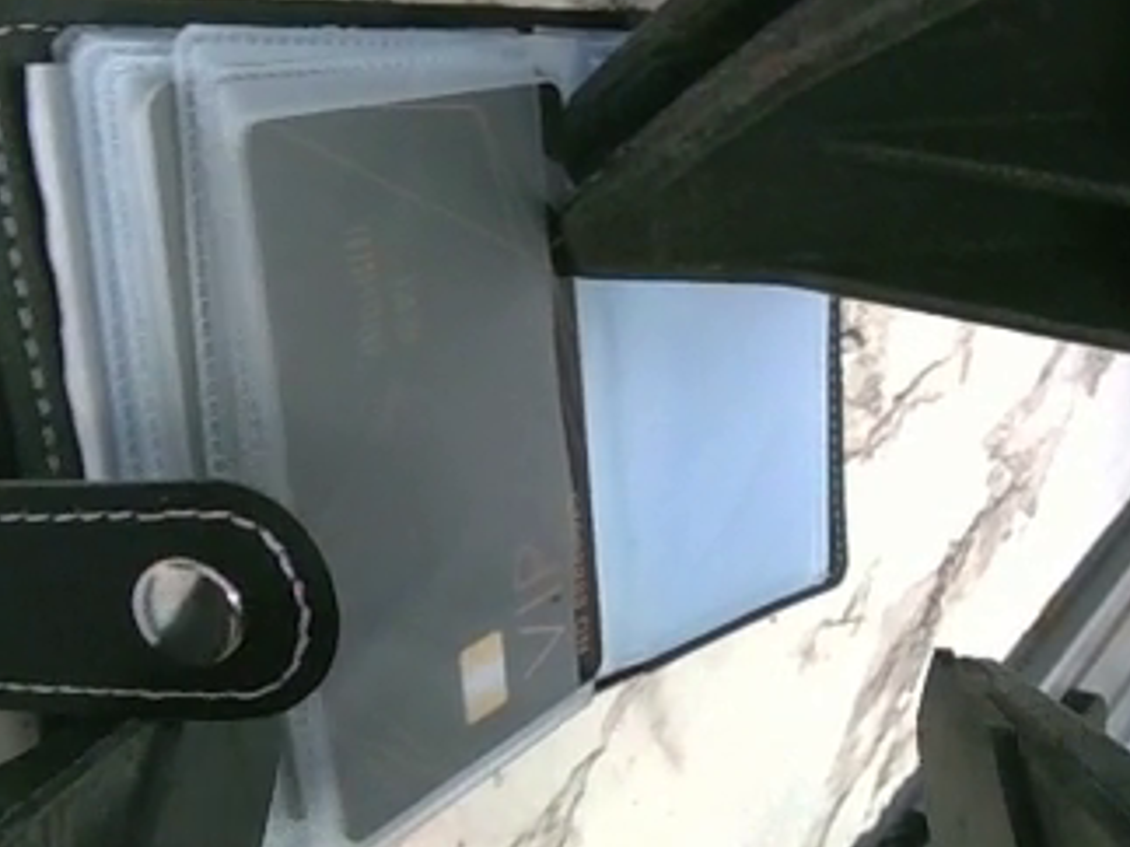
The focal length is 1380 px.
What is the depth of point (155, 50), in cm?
13.4
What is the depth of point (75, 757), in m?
0.107
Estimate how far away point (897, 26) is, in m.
0.144
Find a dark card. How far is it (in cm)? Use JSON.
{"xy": [400, 215], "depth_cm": 15.7}
